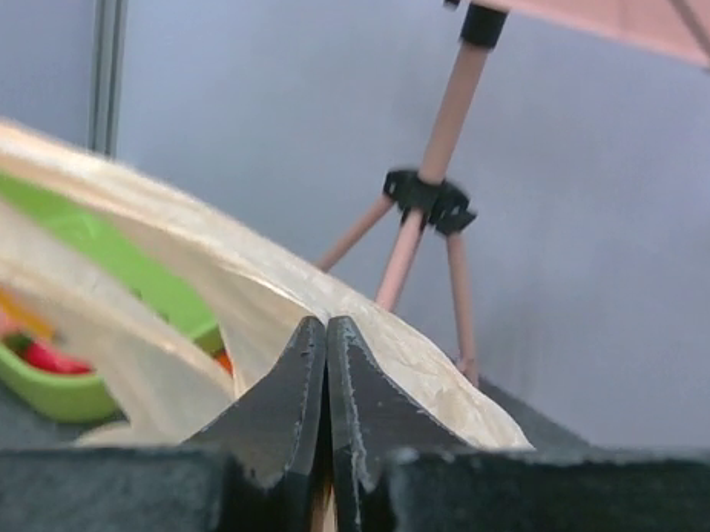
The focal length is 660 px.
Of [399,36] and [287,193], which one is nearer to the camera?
[399,36]

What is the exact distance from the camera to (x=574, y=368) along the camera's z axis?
28.85 inches

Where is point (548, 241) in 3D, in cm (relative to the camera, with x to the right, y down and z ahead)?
(20.2, -2.6, 69.9)

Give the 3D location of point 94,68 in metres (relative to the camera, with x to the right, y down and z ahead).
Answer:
(-0.374, -0.284, 0.931)

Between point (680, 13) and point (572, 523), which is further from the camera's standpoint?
point (680, 13)

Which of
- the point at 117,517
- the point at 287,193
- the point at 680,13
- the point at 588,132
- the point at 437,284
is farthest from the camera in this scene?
the point at 287,193

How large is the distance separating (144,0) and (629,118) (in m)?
0.636

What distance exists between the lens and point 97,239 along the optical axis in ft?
2.613

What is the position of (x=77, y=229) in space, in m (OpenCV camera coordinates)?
(-0.341, -0.045, 0.801)

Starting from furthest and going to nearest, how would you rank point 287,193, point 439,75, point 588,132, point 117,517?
point 287,193
point 439,75
point 588,132
point 117,517

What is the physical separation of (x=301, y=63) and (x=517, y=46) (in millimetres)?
261

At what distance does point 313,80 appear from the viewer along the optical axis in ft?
2.562

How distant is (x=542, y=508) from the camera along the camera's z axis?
33 mm

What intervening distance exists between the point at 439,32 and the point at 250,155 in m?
0.309

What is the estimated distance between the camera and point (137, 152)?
3.240ft

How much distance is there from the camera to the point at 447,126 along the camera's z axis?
44.4 cm

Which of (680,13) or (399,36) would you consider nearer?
(680,13)

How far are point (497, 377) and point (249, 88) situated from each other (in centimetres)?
47.2

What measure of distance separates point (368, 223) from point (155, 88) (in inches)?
21.47

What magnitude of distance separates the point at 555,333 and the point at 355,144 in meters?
0.313

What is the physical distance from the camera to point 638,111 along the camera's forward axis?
0.611 metres

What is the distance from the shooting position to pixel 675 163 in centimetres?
61.0

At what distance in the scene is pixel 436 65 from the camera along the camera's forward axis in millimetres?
697
